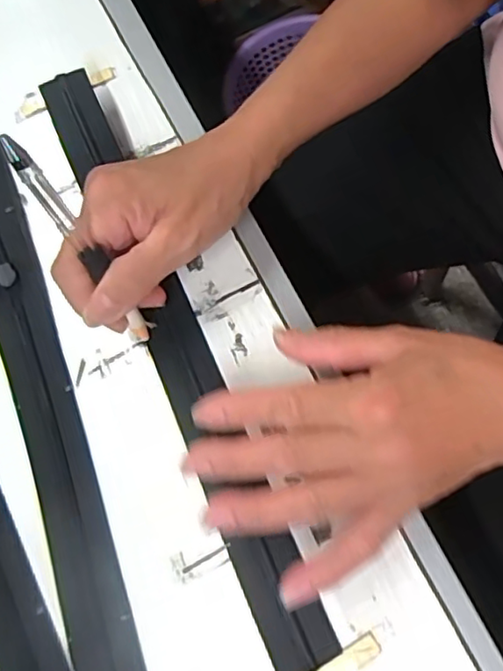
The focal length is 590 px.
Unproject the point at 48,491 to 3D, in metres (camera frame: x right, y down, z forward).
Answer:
(-0.102, 0.075, 0.351)

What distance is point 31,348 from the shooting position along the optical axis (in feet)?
1.19

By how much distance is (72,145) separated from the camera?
0.38m

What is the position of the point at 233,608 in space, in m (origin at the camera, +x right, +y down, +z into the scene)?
(-0.005, 0.125, 0.324)

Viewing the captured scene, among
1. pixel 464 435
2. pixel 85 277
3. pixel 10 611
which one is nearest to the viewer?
pixel 464 435

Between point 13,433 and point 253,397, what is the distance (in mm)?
141

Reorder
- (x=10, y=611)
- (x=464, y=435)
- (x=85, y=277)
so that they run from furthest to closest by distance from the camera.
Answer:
(x=10, y=611)
(x=85, y=277)
(x=464, y=435)

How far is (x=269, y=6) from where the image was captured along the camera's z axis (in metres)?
1.21

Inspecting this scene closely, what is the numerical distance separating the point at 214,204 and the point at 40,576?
201 millimetres

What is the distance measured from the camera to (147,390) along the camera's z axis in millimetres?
351

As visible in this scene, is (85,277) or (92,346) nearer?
(85,277)

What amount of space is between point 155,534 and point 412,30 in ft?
1.09

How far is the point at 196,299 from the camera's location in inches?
13.99

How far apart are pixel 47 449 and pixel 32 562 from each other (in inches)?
2.05

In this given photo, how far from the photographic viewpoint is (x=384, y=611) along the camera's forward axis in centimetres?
31.0

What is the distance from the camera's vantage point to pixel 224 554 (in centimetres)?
32.8

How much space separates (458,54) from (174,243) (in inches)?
12.01

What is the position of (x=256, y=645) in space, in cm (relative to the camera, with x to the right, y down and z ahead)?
(0.6, 13.9, 31.8)

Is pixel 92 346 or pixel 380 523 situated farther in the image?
pixel 92 346

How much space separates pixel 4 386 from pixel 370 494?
20.9 cm

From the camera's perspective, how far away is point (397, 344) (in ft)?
0.96

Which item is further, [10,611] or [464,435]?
[10,611]

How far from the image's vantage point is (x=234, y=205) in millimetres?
317
